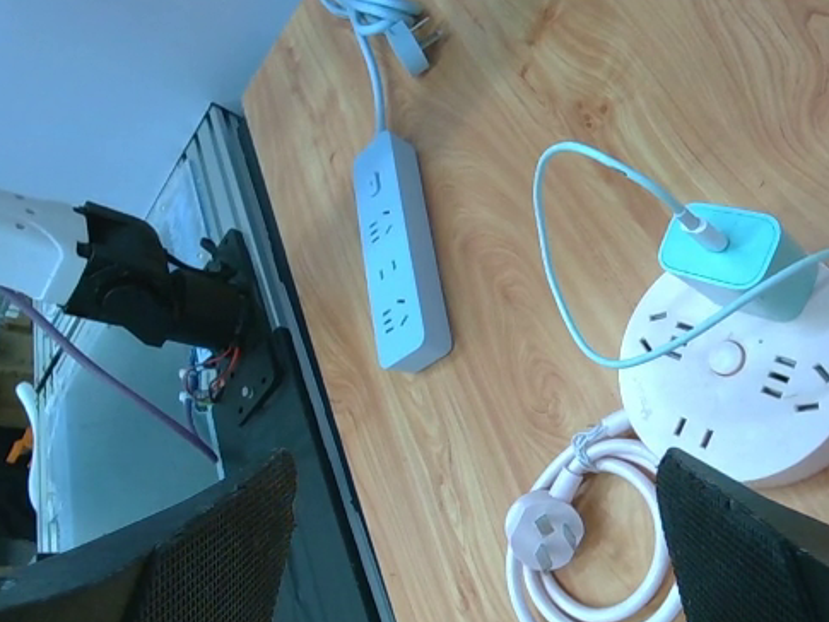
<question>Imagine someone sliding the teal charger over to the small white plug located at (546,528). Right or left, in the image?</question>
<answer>Left</answer>
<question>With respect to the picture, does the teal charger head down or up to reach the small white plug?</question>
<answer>Down</answer>
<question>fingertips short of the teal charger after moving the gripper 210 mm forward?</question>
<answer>Nope</answer>
